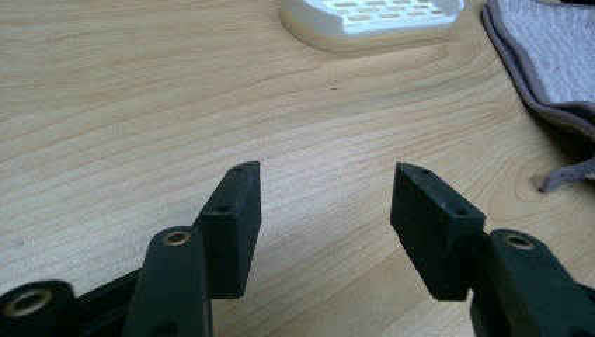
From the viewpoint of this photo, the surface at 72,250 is 10.4 centimetres away.
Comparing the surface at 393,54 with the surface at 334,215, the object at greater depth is the surface at 393,54.
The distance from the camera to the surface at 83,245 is 10.6 centimetres.
